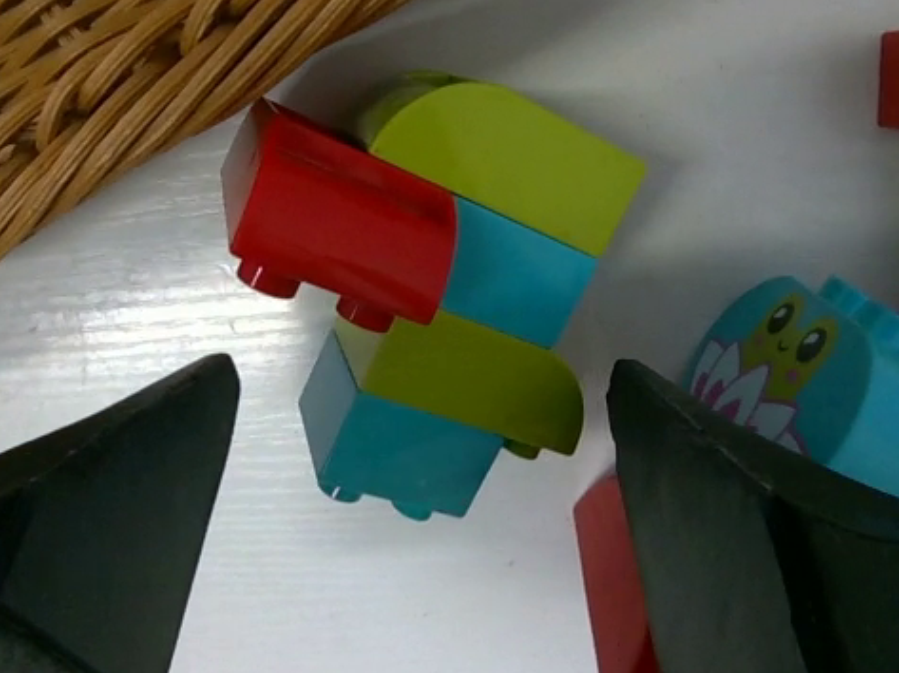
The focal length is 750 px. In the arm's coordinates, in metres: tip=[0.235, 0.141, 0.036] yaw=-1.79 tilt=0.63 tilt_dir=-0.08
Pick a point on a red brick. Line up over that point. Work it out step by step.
Red brick: at (614, 634)
Spot straight below the gripper: (419, 378)
Error right in the image: about 0.039 m
Error up in the image: about -0.043 m
Image right, in the arm's axes = (cos(yaw), sin(yaw)) = (cos(-1.79), sin(-1.79)) = (-0.217, -0.976)
Image up, in the arm's axes = (-sin(yaw), cos(yaw)) = (0.976, -0.217)
Move = error right * image right + error up * image up = 0.039 * (-0.217, -0.976) + (-0.043) * (0.976, -0.217) = (-0.050, -0.029) m
Goal = tip + move = (0.235, 0.141) + (-0.050, -0.029) = (0.185, 0.112) m
Distance to move = sqrt((-0.050)^2 + (-0.029)^2) = 0.058 m
Lined up before moving (within 0.02 m)? 0.058 >= 0.02, so no
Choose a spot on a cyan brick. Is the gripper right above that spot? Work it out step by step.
Cyan brick: at (886, 421)
Spot straight below the gripper: (419, 378)
Error right in the image: about 0.075 m
Error up in the image: about 0.008 m (measured parallel to the ground, though from here the point appears below the landing spot)
Image right, in the arm's axes = (cos(yaw), sin(yaw)) = (cos(-1.79), sin(-1.79)) = (-0.217, -0.976)
Image up, in the arm's axes = (-sin(yaw), cos(yaw)) = (0.976, -0.217)
Move = error right * image right + error up * image up = 0.075 * (-0.217, -0.976) + 0.008 * (0.976, -0.217) = (-0.008, -0.075) m
Goal = tip + move = (0.235, 0.141) + (-0.008, -0.075) = (0.227, 0.066) m
Distance to move = sqrt((-0.008)^2 + (-0.075)^2) = 0.075 m
Lined up (within 0.02 m)? 0.075 >= 0.02, so no
